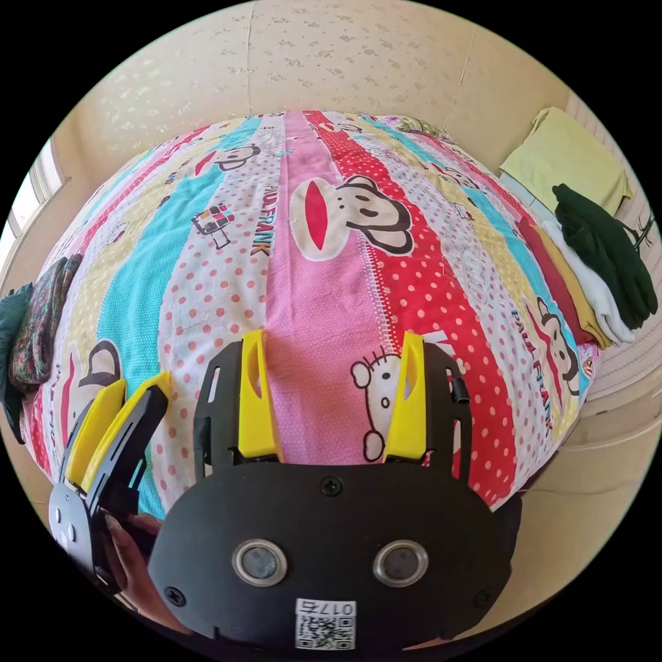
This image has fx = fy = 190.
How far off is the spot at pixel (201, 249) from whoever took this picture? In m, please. 0.176 metres
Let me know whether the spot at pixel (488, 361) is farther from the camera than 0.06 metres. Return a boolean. true
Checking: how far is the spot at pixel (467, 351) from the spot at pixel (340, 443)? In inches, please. 5.4 inches
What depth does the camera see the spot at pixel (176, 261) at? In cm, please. 16.4 centimetres
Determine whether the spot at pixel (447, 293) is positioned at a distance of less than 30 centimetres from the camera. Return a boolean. true
